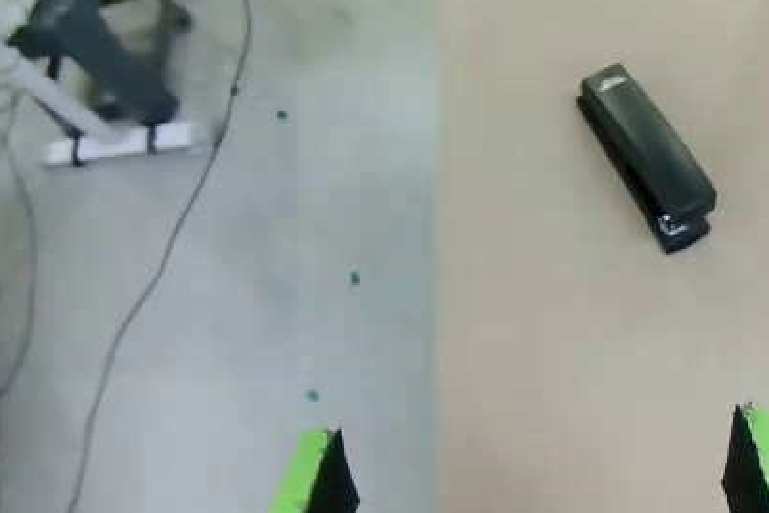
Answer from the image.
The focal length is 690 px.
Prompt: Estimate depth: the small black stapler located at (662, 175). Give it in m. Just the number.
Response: 0.385

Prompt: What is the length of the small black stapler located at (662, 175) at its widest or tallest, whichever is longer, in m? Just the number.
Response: 0.121

